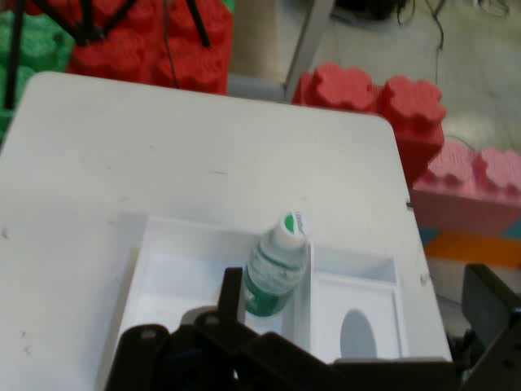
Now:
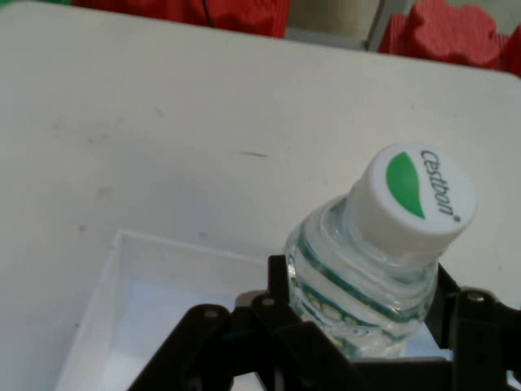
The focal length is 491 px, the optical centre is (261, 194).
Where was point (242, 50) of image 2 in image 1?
[203, 105]
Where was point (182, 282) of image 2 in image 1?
[185, 252]
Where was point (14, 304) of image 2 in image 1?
[81, 272]
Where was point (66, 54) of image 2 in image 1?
[82, 112]
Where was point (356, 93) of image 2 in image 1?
[280, 132]
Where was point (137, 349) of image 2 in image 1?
[161, 292]
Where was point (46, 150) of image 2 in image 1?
[82, 177]
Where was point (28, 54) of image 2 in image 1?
[55, 113]
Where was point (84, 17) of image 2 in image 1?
[89, 85]
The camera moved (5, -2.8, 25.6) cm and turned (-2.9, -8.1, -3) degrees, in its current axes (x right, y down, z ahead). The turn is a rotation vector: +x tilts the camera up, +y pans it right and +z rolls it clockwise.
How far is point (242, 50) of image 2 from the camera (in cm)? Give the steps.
Same point in image 1: (203, 105)
Lens distortion: small
Corrected for the turn = (203, 105) rotated by (2.9, 8.1, 3) degrees = (278, 79)
Parallax in x = 278 − 242 = 36 px
Pixels from centre = 278 − 261 = 17 px
Depth = (focal length × move right − pixels from centre × move ahead) ÷ parallax = (491 × 5 − 17 × 25.6) ÷ 36 = (2455 − 435.2) ÷ 36 = 2019.8 ÷ 36 = 56.1 cm
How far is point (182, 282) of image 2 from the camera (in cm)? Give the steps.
Same point in image 1: (185, 252)
Lens distortion: small
Corrected for the turn = (185, 252) rotated by (2.9, 8.1, 3) degrees = (253, 224)
Parallax in x = 253 − 182 = 71 px
Pixels from centre = 253 − 261 = -8 px
Depth = (focal length × move right − pixels from centre × move ahead) ÷ parallax = (491 × 5 − (-8) × 25.6) ÷ 71 = (2455 − (-204.8)) ÷ 71 = 2659.8 ÷ 71 = 37.5 cm
